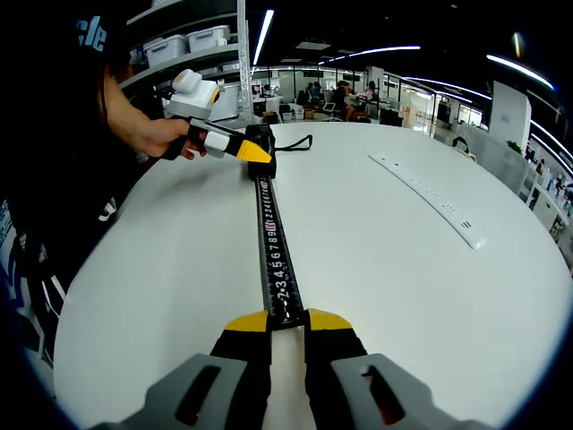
(1) Is it the surface at (245, 278) or the surface at (362, 306) that's farther from the camera?
Solution: surface at (245, 278)
(2) Does the camera see the surface at (295, 247) from a shorter distance than the surface at (373, 168)?
Solution: Yes.
(3) For the surface at (426, 299) and the surface at (309, 163), which is farther from the camera?
Solution: surface at (309, 163)
(4) Find the distance between the surface at (166, 338) and the camera. (in cm) Leave out the unit.
Solution: 10.6
